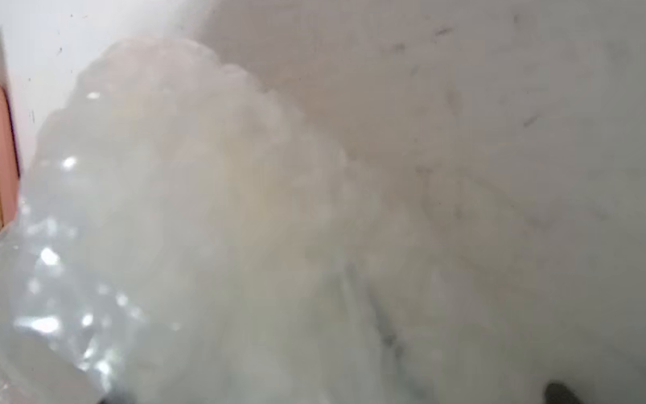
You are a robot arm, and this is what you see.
* **measured depth of the spot at (542, 180):** 9.4 cm
* **measured depth of the spot at (607, 294):** 9.0 cm
* **measured depth of the spot at (643, 146):** 8.0 cm
